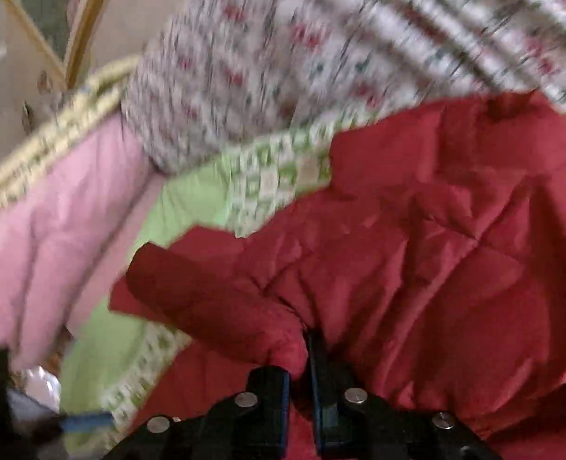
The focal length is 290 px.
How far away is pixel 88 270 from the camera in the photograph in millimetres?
577

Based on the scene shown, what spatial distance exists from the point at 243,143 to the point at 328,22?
285 millimetres

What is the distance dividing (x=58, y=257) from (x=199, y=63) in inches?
18.68

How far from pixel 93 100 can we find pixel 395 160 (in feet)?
2.414

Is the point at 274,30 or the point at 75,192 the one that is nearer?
the point at 274,30

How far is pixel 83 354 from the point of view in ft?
1.546

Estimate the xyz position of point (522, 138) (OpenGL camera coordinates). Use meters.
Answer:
(0.196, 0.086, -0.168)

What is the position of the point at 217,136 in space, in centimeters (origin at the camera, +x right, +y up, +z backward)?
(-12.9, 18.5, -53.6)

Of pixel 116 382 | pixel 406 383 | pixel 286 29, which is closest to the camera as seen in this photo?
pixel 406 383

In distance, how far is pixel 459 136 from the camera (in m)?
0.217

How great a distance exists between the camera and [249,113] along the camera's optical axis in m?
0.453

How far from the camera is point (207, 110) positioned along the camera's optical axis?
1.588 feet

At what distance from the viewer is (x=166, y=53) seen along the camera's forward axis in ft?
1.385

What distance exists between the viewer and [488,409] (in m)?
0.069

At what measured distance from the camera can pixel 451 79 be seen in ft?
0.829

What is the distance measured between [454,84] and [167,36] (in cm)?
46.2

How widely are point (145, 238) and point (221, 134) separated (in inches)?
13.85

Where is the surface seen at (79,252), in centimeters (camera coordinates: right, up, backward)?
(-45.8, -3.5, -52.8)

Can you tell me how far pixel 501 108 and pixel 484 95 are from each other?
0.116ft

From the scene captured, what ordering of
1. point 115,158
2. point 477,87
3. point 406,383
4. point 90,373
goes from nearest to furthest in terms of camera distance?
point 406,383 < point 477,87 < point 90,373 < point 115,158

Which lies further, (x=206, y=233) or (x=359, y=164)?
(x=206, y=233)

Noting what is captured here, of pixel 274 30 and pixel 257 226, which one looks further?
pixel 257 226

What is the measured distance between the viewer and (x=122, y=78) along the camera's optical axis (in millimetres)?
620
